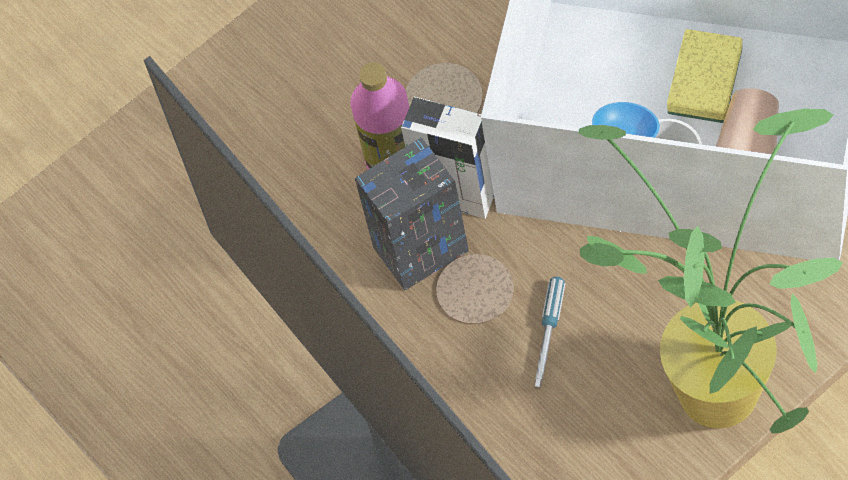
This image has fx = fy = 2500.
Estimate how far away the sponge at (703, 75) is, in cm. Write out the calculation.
Real size: about 7.1 cm
Opposite edges: (675, 69), (734, 82)
Size in pixels = sqrt((734 - 675)^2 + (82 - 69)^2) = 60 px
Distance from the camera = focal length * real size / size in pixels = 2500 * 7.1 / 60 = 295.8 cm
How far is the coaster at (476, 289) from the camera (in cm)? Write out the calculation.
Real size: about 8.7 cm
Opposite edges: (437, 289), (512, 289)
Size in pixels = 512 - 437 = 75 px
Distance from the camera = focal length * real size / size in pixels = 2500 * 8.7 / 75 = 290.0 cm
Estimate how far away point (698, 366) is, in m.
2.685
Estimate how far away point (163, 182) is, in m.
2.994
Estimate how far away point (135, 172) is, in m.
3.005
